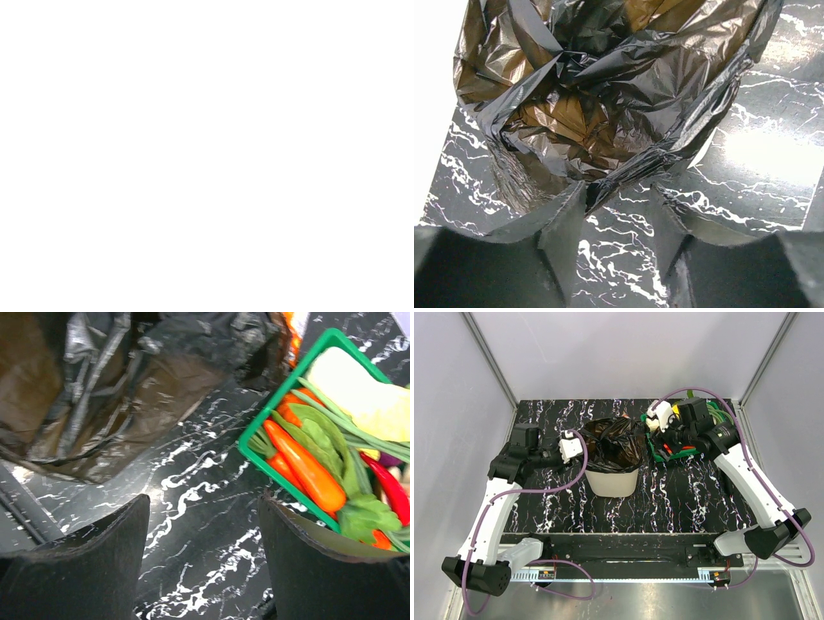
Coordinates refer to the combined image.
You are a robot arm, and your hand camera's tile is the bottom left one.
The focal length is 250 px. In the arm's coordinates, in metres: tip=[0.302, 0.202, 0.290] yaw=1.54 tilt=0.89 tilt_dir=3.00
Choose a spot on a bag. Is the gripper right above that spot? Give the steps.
Bag: at (128, 383)
Spot straight below the gripper: (183, 483)
Error right in the picture: about -0.042 m
Error up in the picture: about 0.066 m
Picture right, in the arm's axes = (cos(yaw), sin(yaw)) = (cos(1.54), sin(1.54)) = (0.031, 1.000)
Picture up, in the arm's axes = (-sin(yaw), cos(yaw)) = (-1.000, 0.031)
Move = error right * picture right + error up * picture up = -0.042 * (0.031, 1.000) + 0.066 * (-1.000, 0.031) = (-0.067, -0.040) m
Target = tip + move = (0.302, 0.202) + (-0.067, -0.040) = (0.235, 0.162) m
Distance to move = sqrt((-0.067)^2 + (-0.040)^2) = 0.078 m
Lined up (within 0.02 m)? 0.078 >= 0.02, so no
